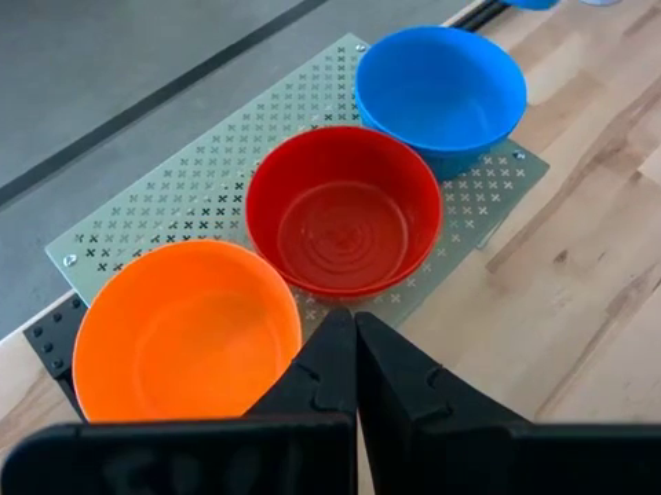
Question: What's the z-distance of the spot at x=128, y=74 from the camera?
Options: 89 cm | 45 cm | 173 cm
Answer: 173 cm

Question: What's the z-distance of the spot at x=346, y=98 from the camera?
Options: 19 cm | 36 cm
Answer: 36 cm

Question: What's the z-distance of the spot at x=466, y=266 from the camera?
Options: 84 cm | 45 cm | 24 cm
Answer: 45 cm

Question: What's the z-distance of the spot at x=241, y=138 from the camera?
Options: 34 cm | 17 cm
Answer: 34 cm

